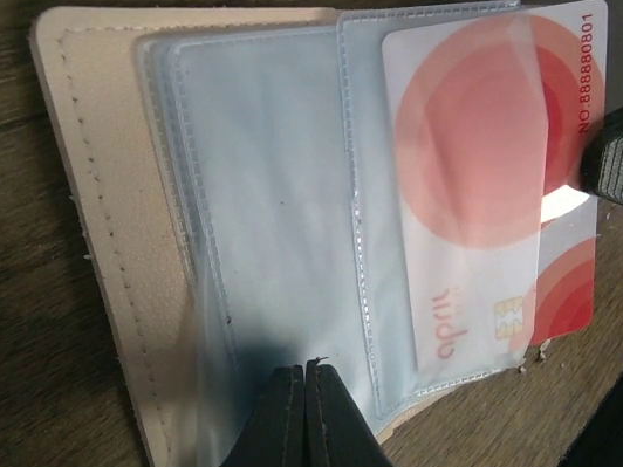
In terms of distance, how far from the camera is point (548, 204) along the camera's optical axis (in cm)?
11.3

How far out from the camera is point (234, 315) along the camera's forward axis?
88 millimetres

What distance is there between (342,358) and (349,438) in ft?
0.14

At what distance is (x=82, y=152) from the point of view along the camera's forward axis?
0.234 feet

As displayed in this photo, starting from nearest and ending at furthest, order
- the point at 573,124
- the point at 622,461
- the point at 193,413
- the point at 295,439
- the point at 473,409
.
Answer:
the point at 295,439 → the point at 193,413 → the point at 573,124 → the point at 473,409 → the point at 622,461

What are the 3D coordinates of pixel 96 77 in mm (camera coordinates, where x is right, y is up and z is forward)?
(-34, 25, 71)

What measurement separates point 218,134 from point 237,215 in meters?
0.01

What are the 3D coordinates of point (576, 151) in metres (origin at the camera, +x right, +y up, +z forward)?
(0.064, 0.020, 0.111)

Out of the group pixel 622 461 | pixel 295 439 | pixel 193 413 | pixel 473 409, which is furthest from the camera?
pixel 622 461

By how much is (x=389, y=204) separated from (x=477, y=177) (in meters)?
0.02

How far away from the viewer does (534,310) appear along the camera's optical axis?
0.12 m

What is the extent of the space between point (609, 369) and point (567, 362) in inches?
1.63

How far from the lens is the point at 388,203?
103 millimetres

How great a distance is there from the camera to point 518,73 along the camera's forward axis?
100 millimetres

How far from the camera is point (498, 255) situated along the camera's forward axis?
11.4 cm

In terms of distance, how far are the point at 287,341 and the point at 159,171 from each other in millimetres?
43

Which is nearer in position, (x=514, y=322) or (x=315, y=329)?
(x=315, y=329)

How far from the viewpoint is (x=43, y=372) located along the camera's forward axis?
74 millimetres

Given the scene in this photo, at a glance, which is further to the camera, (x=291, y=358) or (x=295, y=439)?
(x=291, y=358)

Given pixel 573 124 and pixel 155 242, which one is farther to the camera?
pixel 573 124

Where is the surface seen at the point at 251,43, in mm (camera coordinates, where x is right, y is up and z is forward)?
(-11, 35, 83)

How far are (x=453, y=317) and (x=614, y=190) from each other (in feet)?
0.16

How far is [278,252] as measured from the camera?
0.09 m
